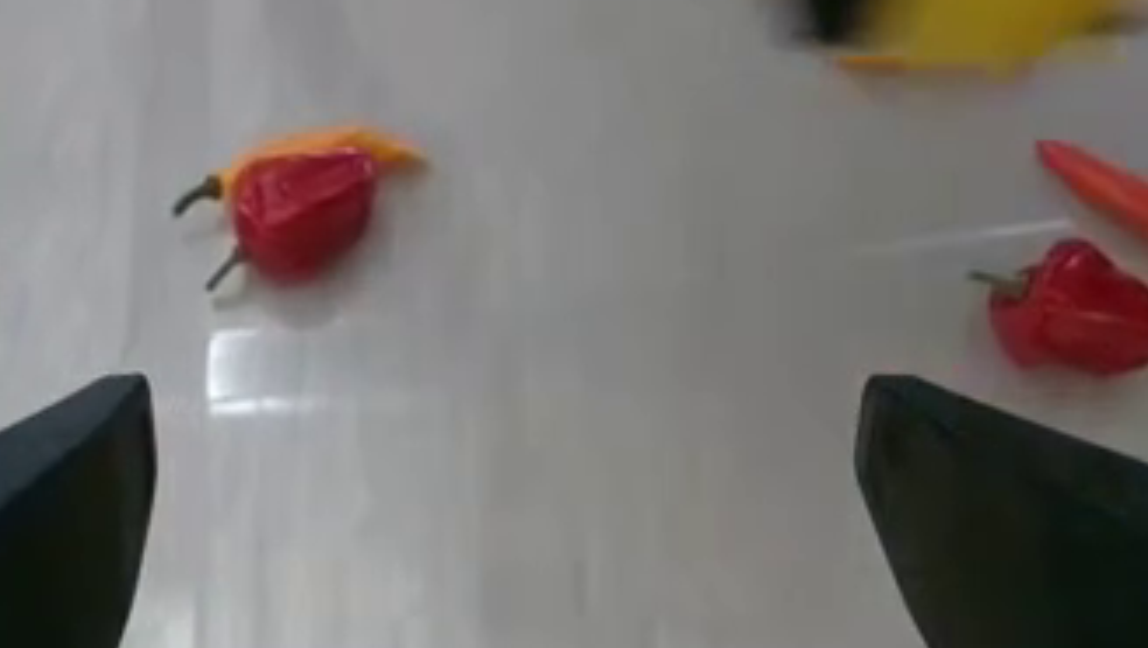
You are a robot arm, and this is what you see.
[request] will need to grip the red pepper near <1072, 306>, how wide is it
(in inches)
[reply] Approximately 1.2 in.
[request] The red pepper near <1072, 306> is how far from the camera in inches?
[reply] Approximately 9.4 in.
